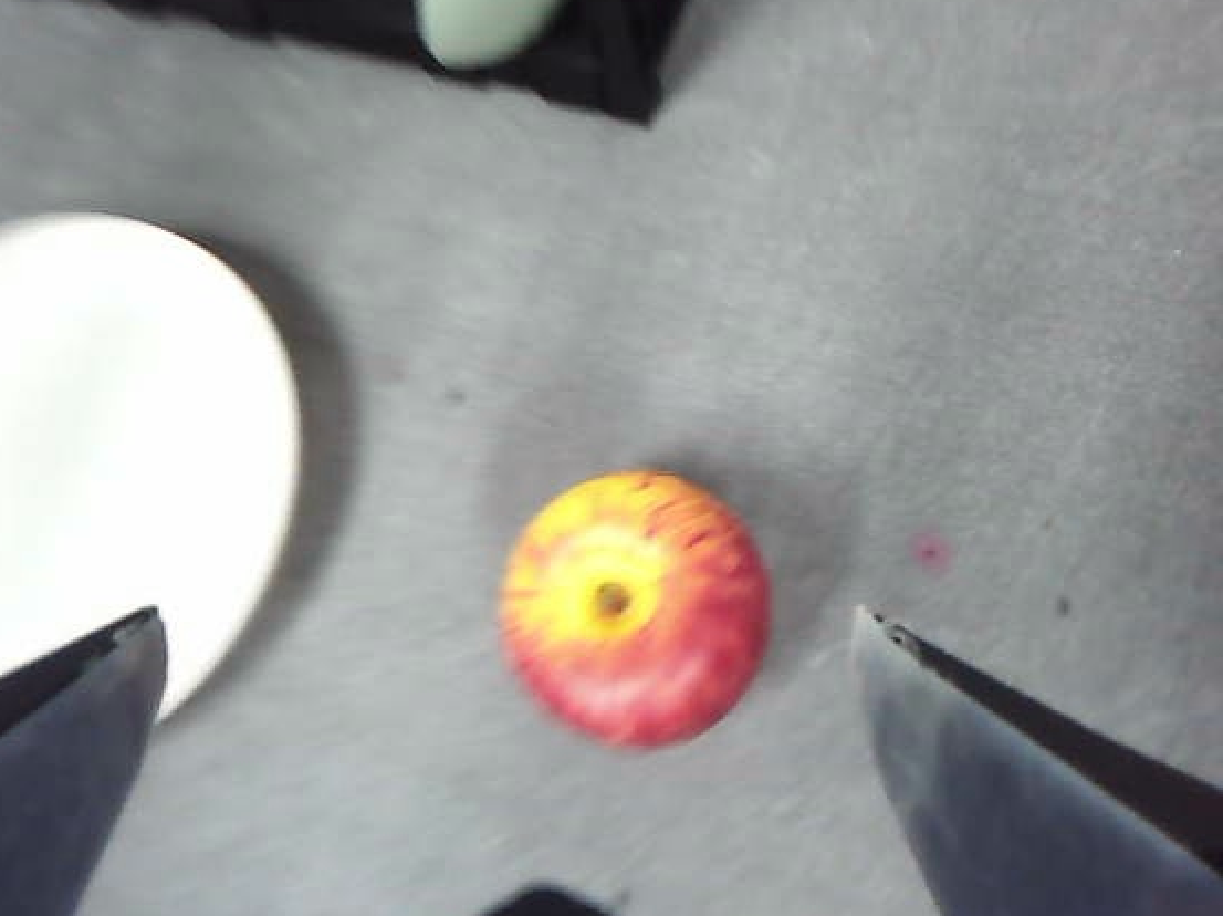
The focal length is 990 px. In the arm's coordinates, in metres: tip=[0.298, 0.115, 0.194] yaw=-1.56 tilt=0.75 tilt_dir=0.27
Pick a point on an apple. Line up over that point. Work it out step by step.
Apple: at (635, 605)
Spot straight below the gripper: (640, 714)
Offset right in the picture ≈ -0.001 m
Offset up in the picture ≈ 0.027 m
Picture right, in the arm's axes = (cos(yaw), sin(yaw)) = (cos(-1.56), sin(-1.56)) = (0.011, -1.000)
Picture up, in the arm's axes = (-sin(yaw), cos(yaw)) = (1.000, 0.011)
Move = offset right · picture right + offset up · picture up = -0.001 · (0.011, -1.000) + 0.027 · (1.000, 0.011) = (0.027, 0.001) m
Target = tip + move = (0.298, 0.115) + (0.027, 0.001) = (0.325, 0.116) m
Distance to move = √(0.027² + 0.001²) = 0.027 m
Lined up before moving (within 0.02 m)? 0.027 ≥ 0.02, so no
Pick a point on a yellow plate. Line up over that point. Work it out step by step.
Yellow plate: at (40, 454)
Spot straight below the gripper: (640, 714)
Offset right in the picture ≈ -0.229 m
Offset up in the picture ≈ 0.100 m
Picture right, in the arm's axes = (cos(yaw), sin(yaw)) = (cos(-1.56), sin(-1.56)) = (0.011, -1.000)
Picture up, in the arm's axes = (-sin(yaw), cos(yaw)) = (1.000, 0.011)
Move = offset right · picture right + offset up · picture up = -0.229 · (0.011, -1.000) + 0.100 · (1.000, 0.011) = (0.097, 0.230) m
Target = tip + move = (0.298, 0.115) + (0.097, 0.230) = (0.395, 0.345) m
Distance to move = √(0.097² + 0.230²) = 0.250 m
Lined up before moving (within 0.02 m)? 0.250 ≥ 0.02, so no
